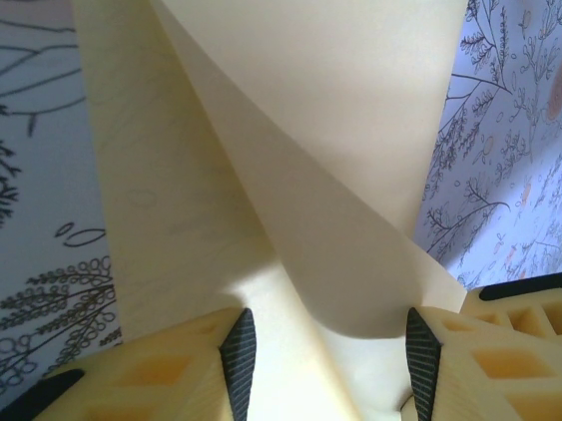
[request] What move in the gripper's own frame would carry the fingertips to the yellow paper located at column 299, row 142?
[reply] Left by 0.3 inches, then up by 1.6 inches, then forward by 0.6 inches
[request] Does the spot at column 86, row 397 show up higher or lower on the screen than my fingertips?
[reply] Lower
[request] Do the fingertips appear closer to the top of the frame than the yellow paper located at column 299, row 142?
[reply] No
